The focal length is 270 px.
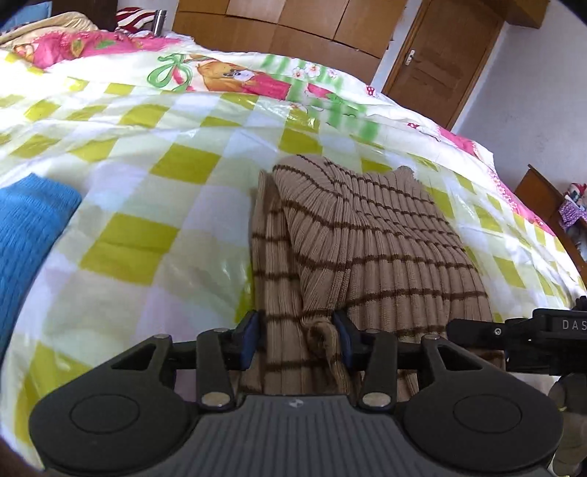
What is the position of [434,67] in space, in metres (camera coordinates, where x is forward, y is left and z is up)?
(1.987, -1.383, 1.859)

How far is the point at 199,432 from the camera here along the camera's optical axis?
0.047m

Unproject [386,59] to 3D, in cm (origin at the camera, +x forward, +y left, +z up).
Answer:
(200.3, -85.9, 185.1)

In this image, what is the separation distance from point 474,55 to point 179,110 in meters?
3.093

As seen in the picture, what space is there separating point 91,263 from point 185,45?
40.03 inches

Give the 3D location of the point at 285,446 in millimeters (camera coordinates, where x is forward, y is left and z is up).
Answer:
(45, 2, -39)

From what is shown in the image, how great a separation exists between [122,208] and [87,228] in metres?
0.032

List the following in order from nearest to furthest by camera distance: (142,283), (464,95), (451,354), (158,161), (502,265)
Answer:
(451,354) → (142,283) → (158,161) → (502,265) → (464,95)

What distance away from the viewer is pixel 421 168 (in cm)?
41.3

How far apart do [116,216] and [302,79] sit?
2.559 feet

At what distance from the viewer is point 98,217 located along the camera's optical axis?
157 millimetres

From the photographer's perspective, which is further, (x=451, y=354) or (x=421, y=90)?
(x=421, y=90)

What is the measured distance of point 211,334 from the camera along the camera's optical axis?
0.315 feet

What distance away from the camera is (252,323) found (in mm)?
124

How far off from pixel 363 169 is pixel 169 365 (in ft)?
1.072

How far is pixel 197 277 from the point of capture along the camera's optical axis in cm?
15.7

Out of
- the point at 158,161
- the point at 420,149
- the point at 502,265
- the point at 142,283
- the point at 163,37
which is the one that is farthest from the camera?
the point at 163,37

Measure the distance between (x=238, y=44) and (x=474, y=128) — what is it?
2.353 meters

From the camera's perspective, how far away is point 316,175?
21.3 cm

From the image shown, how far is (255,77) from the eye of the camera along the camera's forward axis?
45.2 centimetres

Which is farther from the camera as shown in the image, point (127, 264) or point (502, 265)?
point (502, 265)

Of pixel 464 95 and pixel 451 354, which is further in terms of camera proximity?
pixel 464 95

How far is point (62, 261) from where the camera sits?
0.402ft
